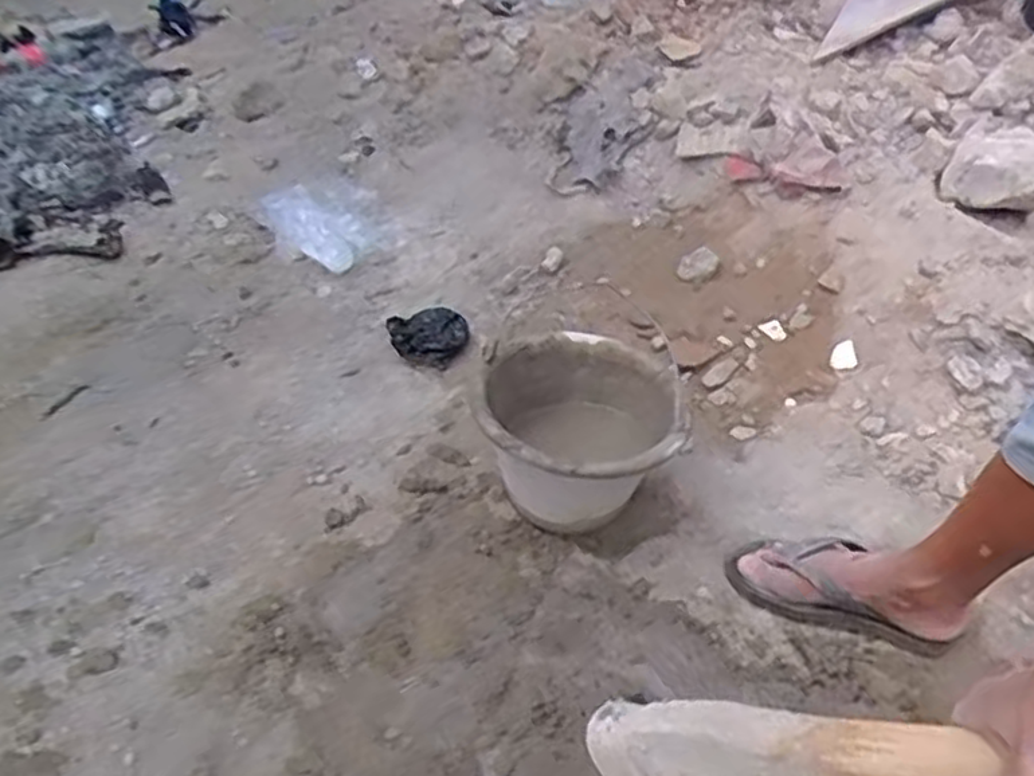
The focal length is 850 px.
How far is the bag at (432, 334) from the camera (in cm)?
135.3
